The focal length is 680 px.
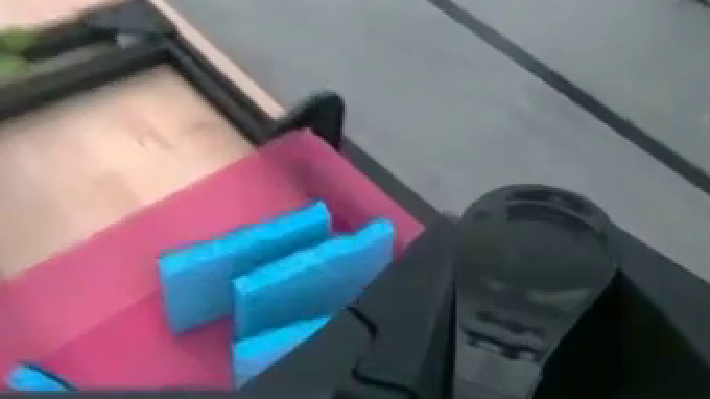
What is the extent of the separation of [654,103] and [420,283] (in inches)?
87.37

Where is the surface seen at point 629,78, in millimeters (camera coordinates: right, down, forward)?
(915, -400, 2139)

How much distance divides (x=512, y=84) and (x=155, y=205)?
5.812ft

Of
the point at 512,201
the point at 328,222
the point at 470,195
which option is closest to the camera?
the point at 512,201

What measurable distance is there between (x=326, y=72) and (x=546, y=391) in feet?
6.444

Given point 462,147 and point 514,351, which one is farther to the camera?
point 462,147

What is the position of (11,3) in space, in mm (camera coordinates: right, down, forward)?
(-304, -178, 645)

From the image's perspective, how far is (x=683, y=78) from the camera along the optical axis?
2.170 m

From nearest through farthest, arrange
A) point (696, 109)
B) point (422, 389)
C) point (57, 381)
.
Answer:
point (422, 389), point (57, 381), point (696, 109)

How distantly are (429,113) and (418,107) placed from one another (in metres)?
0.039

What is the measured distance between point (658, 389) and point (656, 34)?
2575 millimetres

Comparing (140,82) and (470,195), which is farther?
(470,195)

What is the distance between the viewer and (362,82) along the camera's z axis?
1.993 m

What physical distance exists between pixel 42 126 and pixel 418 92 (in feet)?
4.979

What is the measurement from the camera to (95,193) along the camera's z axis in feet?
1.695

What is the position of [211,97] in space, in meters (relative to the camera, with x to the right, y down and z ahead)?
(-0.115, -0.086, 0.580)

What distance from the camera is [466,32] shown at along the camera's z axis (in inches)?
87.17

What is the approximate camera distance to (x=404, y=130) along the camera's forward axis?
6.154 feet

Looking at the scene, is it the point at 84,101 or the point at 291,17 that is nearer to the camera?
the point at 84,101

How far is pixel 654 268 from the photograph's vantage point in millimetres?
83

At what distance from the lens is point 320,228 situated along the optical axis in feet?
1.418

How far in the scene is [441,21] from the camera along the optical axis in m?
2.237

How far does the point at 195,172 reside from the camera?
1.762 feet
